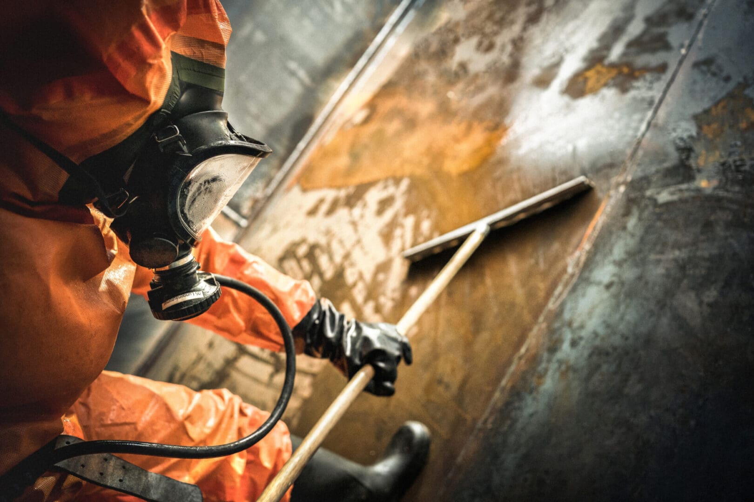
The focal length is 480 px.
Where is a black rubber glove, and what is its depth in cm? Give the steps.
Location: (353, 346)
Endpoints: (301, 320), (409, 363)
Apparent size = √((409 - 301)² + (363 - 320)²) = 116 px
True size ≈ 21.8 cm
Distance from the camera = focal length × true size / apparent size = 480 × 21.8 / 116 = 90.2 cm
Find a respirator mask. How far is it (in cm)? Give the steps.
Location: (181, 200)
Endpoints: (154, 313), (206, 89)
Apparent size = √((206 - 154)² + (313 - 89)²) = 230 px
True size ≈ 28.8 cm
Distance from the camera = focal length × true size / apparent size = 480 × 28.8 / 230 = 60.1 cm
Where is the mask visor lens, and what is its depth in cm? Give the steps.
Location: (212, 188)
Endpoints: (181, 222), (242, 155)
Apparent size = √((242 - 181)² + (222 - 155)²) = 91 px
True size ≈ 11.7 cm
Distance from the camera = focal length × true size / apparent size = 480 × 11.7 / 91 = 61.7 cm
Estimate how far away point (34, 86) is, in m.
0.49
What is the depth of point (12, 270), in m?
0.54
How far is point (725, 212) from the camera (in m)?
0.76
